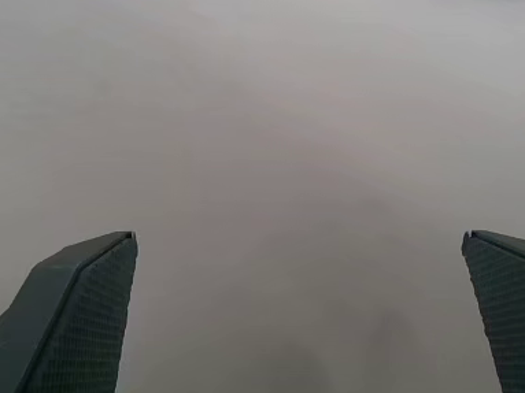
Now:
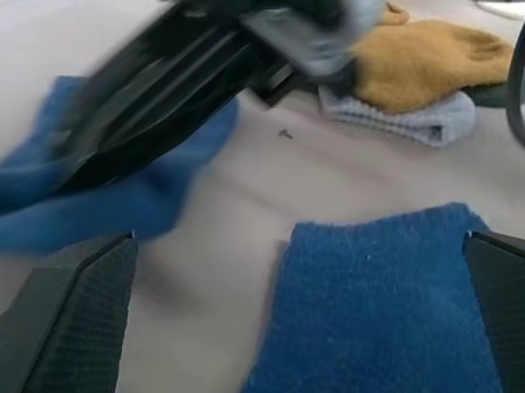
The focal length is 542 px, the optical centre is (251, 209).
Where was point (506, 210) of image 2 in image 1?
out of view
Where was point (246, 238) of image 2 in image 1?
[240, 32]
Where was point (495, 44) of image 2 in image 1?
out of view
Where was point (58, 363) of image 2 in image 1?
on the gripper
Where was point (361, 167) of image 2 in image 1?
out of view
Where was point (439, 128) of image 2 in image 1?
out of view
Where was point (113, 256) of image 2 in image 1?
on the gripper
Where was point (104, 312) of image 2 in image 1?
on the gripper
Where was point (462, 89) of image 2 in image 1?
out of view
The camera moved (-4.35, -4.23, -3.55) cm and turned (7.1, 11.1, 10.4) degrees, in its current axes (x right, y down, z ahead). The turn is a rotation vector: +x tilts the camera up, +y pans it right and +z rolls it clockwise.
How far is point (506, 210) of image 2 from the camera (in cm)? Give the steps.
In image 1: out of view, so can't triangulate
Depth by eye ≈ 24.9 cm
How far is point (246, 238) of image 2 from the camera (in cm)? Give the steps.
In image 1: (240, 32)
Lens distortion: small
Without the rotation = (240, 32) rotated by (-7.1, -11.1, -10.4) degrees = (110, 114)
Disparity in x = 110 − 246 = -136 px
Pixels from centre = 110 − 251 = -141 px
Depth = (focal length × move right − pixels from centre × move ahead) / disparity = (542 × (-4.35) − (-141) × (-3.55)) / (-136) = (-2357.7 − 500.55) / (-136) = -2858.25 / (-136) = 21.0 cm
